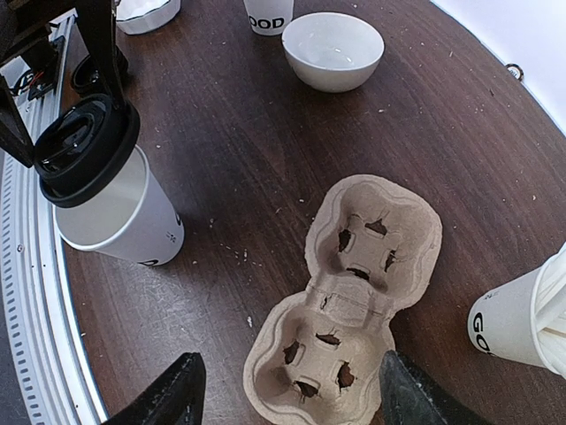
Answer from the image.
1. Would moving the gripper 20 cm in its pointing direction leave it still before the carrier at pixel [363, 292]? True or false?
false
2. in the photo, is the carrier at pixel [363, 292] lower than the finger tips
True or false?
false
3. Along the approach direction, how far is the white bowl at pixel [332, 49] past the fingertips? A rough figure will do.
~34 cm
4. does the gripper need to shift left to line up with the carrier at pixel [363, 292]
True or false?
false
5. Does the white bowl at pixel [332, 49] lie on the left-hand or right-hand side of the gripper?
right
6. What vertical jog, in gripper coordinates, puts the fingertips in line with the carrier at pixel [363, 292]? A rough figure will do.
down by 6 cm
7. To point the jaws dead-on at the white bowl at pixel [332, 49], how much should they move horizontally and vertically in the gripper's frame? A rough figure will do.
right by 5 cm, up by 14 cm
